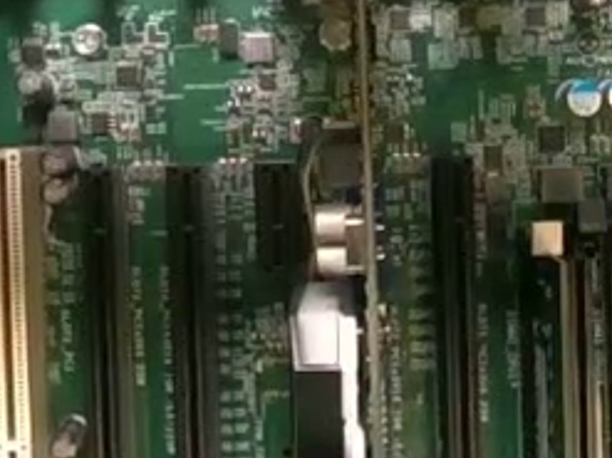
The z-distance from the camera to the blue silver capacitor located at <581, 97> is 22.0 centimetres.
